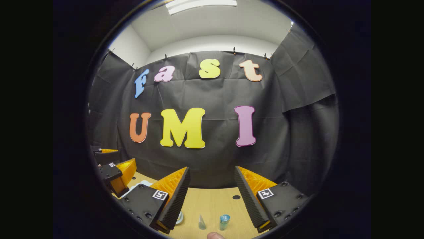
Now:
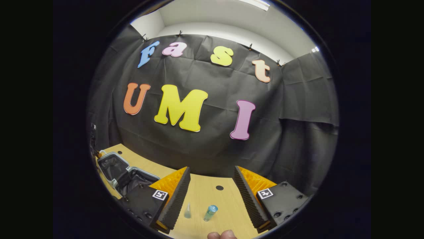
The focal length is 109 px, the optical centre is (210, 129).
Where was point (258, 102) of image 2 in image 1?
[256, 103]
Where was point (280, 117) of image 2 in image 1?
[282, 111]
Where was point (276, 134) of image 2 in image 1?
[284, 129]
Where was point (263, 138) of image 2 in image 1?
[272, 139]
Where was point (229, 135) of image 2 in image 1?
[235, 143]
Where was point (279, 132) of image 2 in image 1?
[286, 126]
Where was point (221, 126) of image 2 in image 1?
[225, 137]
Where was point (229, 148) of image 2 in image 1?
[238, 156]
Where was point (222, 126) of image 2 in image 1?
[226, 137]
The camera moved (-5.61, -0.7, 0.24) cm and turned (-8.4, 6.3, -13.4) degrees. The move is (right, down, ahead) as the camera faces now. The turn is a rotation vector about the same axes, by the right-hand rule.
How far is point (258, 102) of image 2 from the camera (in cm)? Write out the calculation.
Same point in image 1: (256, 103)
Lens distortion: too large to triangulate
Depth ≈ 75.9 cm
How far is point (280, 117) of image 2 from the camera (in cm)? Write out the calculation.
Same point in image 1: (282, 111)
Lens distortion: too large to triangulate
Depth ≈ 82.8 cm
